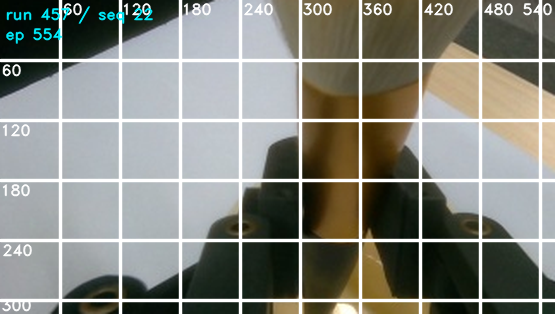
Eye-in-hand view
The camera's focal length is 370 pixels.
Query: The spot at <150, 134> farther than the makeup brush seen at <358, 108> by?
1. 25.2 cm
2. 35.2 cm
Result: 1
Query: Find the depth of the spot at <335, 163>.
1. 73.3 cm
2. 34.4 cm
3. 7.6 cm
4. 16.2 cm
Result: 3
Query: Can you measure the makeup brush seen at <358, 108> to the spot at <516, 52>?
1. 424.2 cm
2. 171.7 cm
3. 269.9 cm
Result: 2
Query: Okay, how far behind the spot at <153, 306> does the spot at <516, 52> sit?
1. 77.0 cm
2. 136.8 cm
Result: 2
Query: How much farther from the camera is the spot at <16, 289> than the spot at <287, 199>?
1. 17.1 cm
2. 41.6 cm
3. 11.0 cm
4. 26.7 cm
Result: 1
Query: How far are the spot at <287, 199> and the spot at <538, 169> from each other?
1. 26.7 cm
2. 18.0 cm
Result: 1
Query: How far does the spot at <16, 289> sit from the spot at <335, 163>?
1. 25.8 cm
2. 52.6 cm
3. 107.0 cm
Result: 1
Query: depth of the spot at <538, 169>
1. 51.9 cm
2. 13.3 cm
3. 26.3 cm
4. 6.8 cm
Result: 3
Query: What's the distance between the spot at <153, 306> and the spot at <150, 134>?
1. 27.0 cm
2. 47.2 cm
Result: 1
